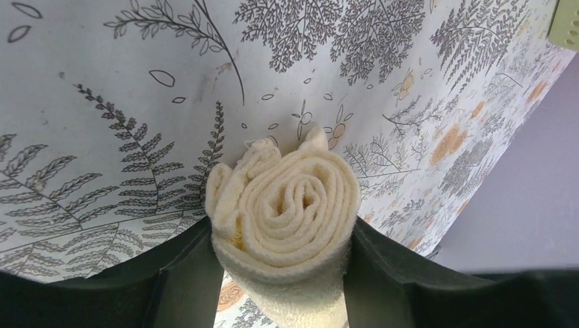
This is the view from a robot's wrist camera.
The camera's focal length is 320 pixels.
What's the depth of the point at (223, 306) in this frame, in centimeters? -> Approximately 19.8 cm.
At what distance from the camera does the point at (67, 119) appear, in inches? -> Approximately 3.3 in.
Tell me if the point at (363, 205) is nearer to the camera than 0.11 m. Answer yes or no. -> No.
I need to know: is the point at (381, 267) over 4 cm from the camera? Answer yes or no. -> Yes.
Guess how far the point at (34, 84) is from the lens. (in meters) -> Approximately 0.076 m.
